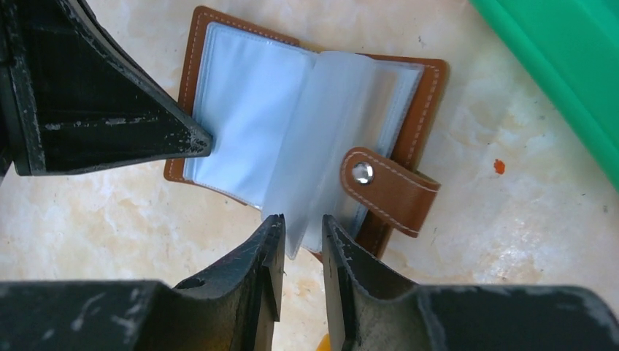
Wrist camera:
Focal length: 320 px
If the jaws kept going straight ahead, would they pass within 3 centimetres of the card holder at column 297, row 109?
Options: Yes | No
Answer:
Yes
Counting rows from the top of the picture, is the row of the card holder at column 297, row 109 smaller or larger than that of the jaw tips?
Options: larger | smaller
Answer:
smaller
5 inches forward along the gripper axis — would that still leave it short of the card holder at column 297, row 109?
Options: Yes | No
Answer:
No
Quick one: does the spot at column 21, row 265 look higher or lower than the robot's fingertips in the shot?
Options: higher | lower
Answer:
lower
